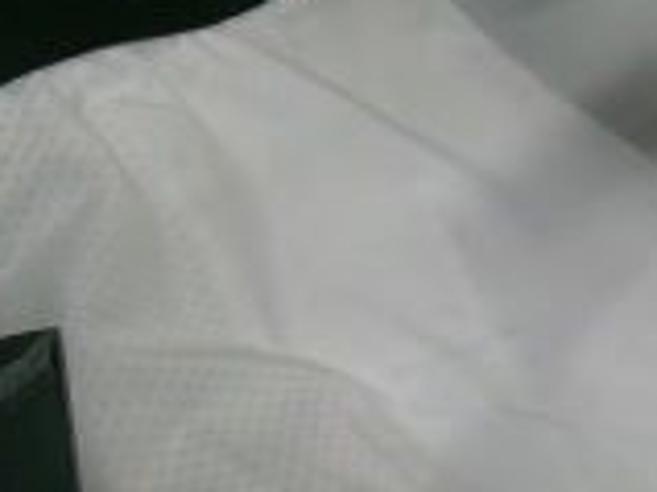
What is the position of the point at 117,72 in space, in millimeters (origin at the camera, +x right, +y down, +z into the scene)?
(-37, -31, 169)

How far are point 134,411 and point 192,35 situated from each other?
0.088 m

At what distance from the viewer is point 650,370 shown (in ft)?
0.654

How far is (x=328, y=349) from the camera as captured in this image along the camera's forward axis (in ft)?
0.587

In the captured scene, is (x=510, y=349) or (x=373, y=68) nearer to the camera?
(x=510, y=349)

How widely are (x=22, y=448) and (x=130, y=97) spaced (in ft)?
0.325

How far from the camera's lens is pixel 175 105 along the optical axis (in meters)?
0.175

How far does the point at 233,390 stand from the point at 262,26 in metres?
0.103

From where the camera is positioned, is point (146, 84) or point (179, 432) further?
point (146, 84)

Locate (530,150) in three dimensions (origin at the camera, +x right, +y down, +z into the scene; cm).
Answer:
(5.5, -2.5, 23.9)

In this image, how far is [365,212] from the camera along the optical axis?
0.207 m

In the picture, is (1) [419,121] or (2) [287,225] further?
(1) [419,121]

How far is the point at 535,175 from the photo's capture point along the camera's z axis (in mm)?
233

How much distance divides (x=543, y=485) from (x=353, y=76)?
0.374ft

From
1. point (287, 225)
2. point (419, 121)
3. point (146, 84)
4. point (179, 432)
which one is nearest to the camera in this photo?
point (179, 432)

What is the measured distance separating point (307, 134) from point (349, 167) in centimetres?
1.2

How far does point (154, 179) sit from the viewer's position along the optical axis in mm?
160

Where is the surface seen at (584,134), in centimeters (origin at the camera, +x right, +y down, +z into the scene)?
(7.3, -3.2, 25.1)

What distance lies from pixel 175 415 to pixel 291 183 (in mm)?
78

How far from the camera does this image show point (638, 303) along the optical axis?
0.212m

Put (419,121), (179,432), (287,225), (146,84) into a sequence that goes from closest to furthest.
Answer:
(179,432) → (146,84) → (287,225) → (419,121)

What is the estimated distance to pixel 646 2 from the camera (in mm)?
312

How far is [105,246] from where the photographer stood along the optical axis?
149mm
